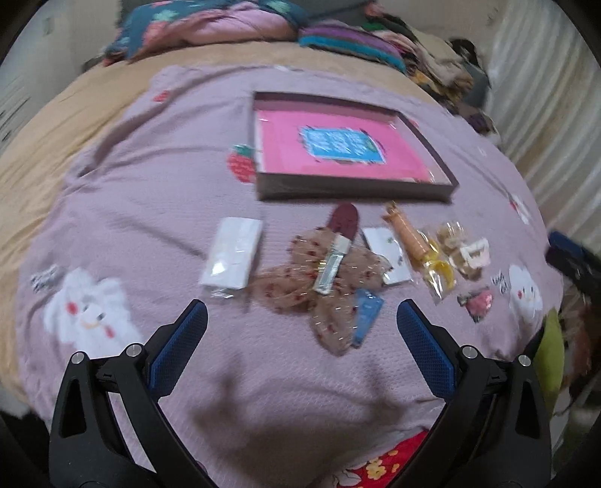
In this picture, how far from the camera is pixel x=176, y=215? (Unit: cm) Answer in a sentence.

Seen from the camera, pixel x=176, y=215 lies at a depth of 21.5 centimetres.

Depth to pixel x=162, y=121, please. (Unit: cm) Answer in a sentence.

The z-distance from the camera to pixel x=162, y=121 is 28.2 centimetres.

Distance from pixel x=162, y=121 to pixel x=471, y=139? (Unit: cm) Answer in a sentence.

Measured in 3D, the distance from pixel x=471, y=139 to pixel x=162, y=121 is 80.3 centimetres.

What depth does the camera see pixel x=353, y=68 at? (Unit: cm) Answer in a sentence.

Pixel x=353, y=68 lies at roughly 73.1 centimetres from the camera.

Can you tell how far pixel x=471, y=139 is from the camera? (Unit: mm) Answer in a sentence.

From the viewpoint of this photo, pixel x=471, y=139 is 529 millimetres away.

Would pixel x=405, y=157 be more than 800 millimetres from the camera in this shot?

No

